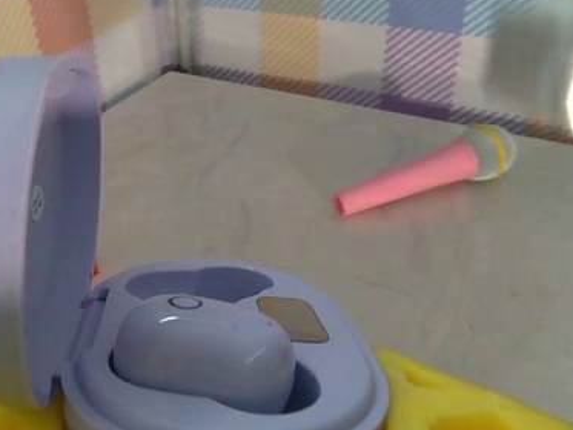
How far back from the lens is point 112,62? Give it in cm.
Approx. 74.7 centimetres.

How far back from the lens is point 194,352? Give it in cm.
Approx. 6.5 centimetres.

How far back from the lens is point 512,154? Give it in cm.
Approx. 56.2 centimetres.

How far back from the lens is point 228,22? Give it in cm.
Approx. 82.7 centimetres.

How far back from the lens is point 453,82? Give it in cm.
Approx. 74.4 centimetres.

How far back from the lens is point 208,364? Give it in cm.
Approx. 6.4 centimetres.

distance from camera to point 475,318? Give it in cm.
Approx. 43.9 centimetres.

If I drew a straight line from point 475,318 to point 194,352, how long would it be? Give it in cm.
Approx. 40.3 centimetres.

